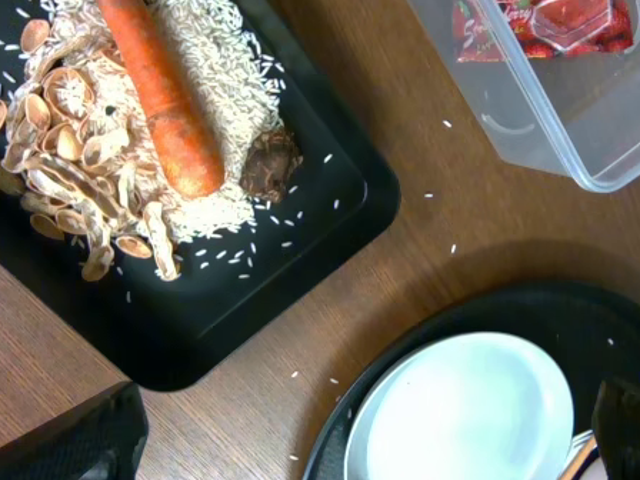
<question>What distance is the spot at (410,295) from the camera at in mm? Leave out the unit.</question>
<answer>327</answer>
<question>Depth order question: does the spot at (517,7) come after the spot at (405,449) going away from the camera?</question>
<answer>no</answer>
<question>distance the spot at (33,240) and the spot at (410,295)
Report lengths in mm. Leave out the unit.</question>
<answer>232</answer>
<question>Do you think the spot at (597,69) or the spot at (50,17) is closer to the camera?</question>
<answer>spot at (50,17)</answer>
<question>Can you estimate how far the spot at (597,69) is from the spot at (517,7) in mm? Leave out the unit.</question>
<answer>83</answer>
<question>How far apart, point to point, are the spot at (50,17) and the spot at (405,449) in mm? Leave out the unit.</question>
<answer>353</answer>
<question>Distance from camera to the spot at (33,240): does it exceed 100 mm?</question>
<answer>yes</answer>
